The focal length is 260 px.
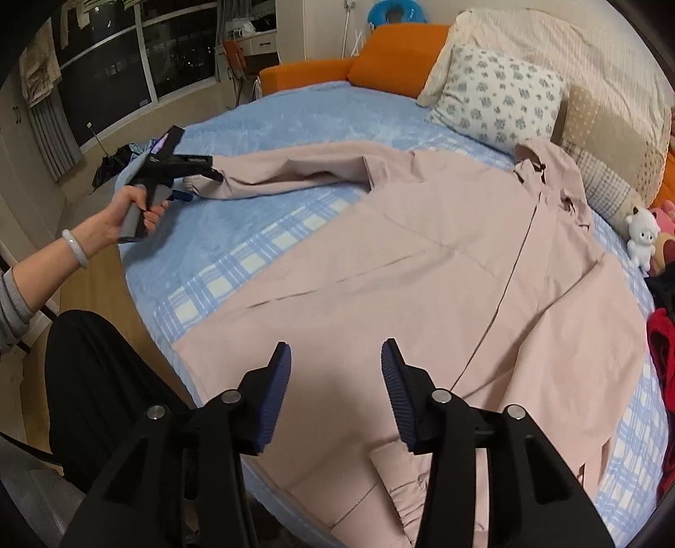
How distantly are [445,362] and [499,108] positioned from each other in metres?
0.753

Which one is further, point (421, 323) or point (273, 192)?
point (273, 192)

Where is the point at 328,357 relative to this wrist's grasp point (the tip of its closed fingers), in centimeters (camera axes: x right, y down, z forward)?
(-1.0, 4.1, 12.3)

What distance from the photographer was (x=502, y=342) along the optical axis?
0.799 ft

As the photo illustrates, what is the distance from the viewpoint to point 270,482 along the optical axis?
6.85 inches

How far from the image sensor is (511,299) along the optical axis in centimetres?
27.4

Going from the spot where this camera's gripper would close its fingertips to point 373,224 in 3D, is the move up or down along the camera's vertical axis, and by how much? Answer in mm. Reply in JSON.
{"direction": "up", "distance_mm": 114}

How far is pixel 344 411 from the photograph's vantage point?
21.8cm

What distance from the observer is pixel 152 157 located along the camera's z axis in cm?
28.0

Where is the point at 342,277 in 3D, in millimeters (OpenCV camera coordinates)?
(6, -4, 313)

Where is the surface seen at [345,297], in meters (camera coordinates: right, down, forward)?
(0.009, 0.020, 0.294)

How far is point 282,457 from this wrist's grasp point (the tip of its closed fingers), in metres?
0.146

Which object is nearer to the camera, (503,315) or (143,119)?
(503,315)

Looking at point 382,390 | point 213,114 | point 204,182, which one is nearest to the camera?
point 382,390

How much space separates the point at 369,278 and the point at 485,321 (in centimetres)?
14.8

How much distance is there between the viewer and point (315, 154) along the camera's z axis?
1.386ft

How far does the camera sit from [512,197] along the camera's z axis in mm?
393

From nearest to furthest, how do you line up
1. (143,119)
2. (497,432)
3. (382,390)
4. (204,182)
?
1. (497,432)
2. (382,390)
3. (204,182)
4. (143,119)

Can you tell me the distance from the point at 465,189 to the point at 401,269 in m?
0.234

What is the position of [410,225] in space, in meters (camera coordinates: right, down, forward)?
(0.102, -0.077, 0.351)

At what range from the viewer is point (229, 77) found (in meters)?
1.750

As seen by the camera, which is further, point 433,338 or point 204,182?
point 204,182

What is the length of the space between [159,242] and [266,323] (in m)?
0.278

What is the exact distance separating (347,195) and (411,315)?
0.255 meters

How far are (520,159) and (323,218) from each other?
1.953ft

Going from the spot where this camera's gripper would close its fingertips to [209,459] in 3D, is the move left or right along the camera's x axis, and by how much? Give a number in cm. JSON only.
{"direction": "left", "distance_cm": 3.4}

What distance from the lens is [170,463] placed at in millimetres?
47
